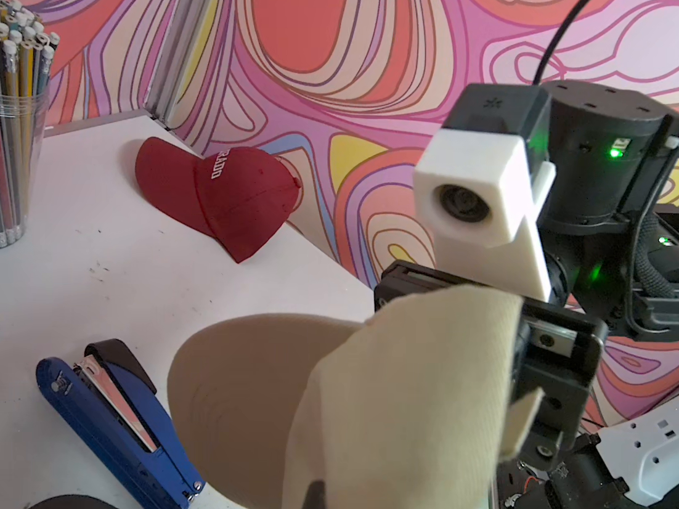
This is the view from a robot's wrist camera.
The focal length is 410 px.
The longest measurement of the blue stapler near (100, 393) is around 13.4 cm.
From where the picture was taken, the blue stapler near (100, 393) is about 32.5 cm away.
